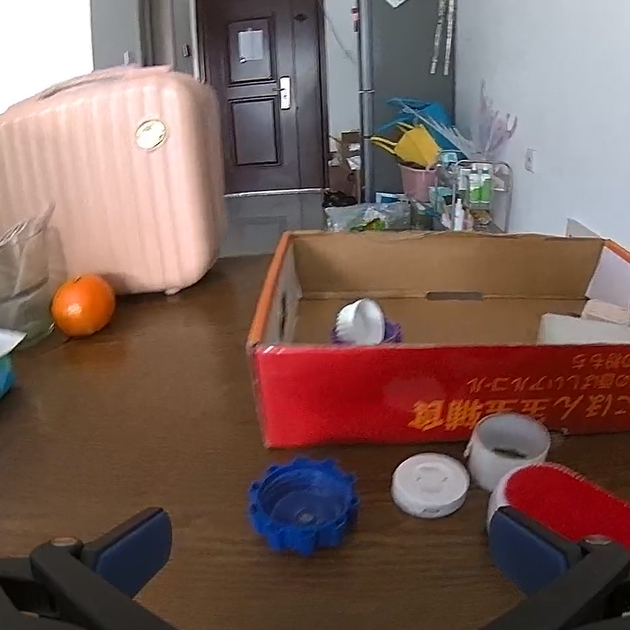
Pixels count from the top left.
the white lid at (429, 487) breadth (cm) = 4
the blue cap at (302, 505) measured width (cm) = 5
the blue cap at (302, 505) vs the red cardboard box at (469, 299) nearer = blue cap
